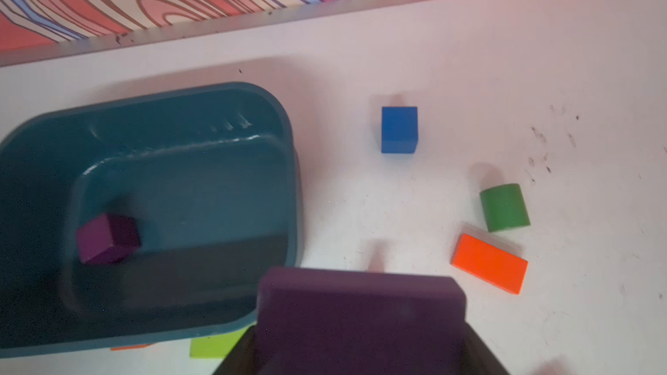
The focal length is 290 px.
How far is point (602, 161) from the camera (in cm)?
25.0
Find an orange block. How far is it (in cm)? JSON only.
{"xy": [480, 259], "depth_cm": 22.6}
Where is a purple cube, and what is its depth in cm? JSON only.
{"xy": [108, 236], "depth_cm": 24.2}
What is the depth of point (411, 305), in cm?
8.8
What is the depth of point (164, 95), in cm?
22.9
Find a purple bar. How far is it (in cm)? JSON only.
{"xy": [350, 330], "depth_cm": 8.6}
